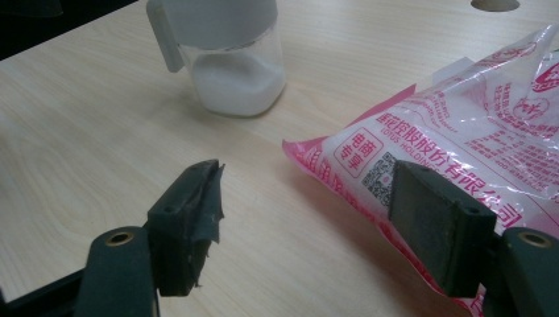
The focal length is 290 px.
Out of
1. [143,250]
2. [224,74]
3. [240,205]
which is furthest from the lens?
[224,74]

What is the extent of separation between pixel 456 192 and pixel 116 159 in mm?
252

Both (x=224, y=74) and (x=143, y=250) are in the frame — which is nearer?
(x=143, y=250)

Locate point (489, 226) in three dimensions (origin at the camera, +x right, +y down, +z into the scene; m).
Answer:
(0.048, 0.016, 0.065)

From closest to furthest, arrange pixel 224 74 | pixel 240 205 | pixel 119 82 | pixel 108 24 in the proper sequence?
pixel 240 205 → pixel 224 74 → pixel 119 82 → pixel 108 24

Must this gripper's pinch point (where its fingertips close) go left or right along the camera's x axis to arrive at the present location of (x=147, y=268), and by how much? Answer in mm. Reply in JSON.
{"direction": "left", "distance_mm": 34}

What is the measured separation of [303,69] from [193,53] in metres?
0.122

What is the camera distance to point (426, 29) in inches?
12.58

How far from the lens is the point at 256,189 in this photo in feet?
0.666

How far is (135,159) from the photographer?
0.242 m

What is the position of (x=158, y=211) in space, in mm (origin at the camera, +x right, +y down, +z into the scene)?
(-27, 12, 65)

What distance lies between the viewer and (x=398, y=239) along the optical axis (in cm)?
12.5

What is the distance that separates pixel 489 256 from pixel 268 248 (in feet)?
0.407

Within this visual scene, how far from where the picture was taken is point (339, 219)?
178 mm

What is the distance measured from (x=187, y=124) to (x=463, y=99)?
0.213 m

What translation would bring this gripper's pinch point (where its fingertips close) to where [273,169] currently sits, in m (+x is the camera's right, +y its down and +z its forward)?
(-0.013, 0.002, 0.101)

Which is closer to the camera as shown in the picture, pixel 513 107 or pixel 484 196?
pixel 484 196

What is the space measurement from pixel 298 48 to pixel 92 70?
264 millimetres

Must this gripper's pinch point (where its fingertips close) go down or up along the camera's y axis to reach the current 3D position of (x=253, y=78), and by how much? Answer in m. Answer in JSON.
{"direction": "up", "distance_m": 0.071}

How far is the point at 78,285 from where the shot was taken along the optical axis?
5.9 cm

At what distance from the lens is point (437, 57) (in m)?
0.281

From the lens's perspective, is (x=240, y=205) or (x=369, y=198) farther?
(x=240, y=205)

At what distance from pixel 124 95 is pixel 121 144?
0.272ft

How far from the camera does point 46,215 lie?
21.4cm

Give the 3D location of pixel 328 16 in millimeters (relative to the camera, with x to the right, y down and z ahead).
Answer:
(66, -187, 376)

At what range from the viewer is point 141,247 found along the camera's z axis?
61 mm

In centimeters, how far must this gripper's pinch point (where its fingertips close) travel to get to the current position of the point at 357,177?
5.5
